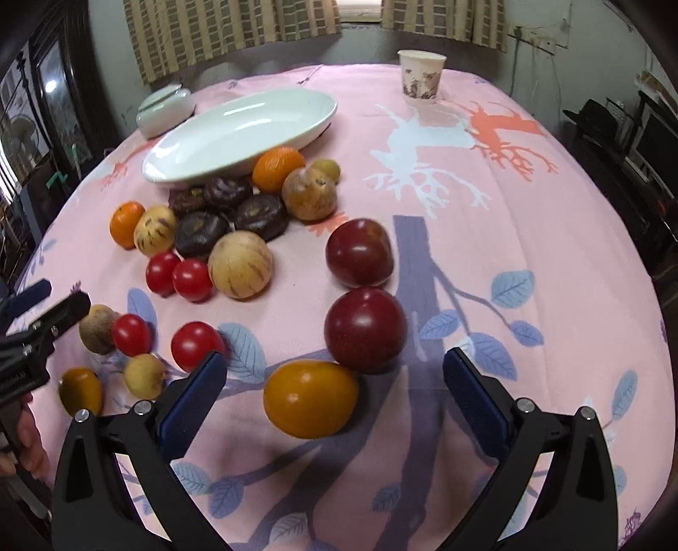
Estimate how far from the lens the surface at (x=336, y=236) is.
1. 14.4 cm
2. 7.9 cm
1. 14.4 cm
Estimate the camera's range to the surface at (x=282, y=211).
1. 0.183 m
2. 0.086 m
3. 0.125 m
1. 0.183 m
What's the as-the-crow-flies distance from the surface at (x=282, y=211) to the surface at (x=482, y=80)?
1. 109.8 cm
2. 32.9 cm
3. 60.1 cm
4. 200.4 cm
3. 60.1 cm
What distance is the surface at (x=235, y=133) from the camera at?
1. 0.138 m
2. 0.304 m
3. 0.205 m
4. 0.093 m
2. 0.304 m
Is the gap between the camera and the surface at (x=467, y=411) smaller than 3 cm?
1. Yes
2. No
2. No
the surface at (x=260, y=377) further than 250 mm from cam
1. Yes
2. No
2. No
